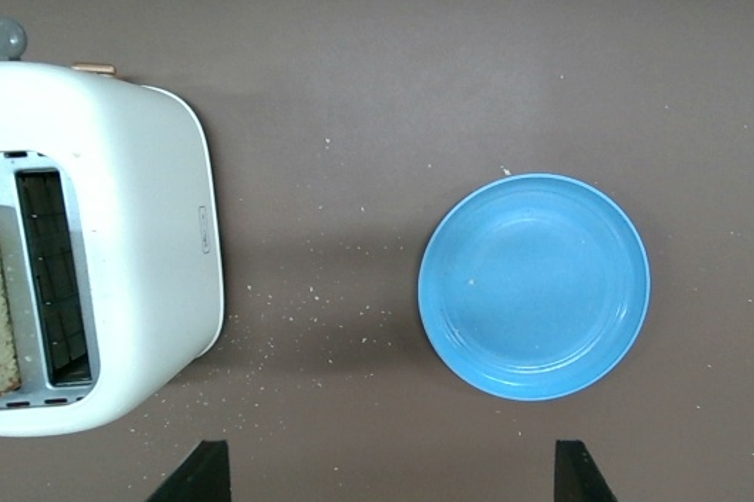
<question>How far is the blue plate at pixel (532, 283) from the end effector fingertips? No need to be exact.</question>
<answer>34cm</answer>
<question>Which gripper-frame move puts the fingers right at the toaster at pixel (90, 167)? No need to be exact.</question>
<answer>left: 18cm, then up: 9cm, then forward: 15cm</answer>
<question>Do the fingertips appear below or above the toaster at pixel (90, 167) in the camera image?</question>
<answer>below</answer>
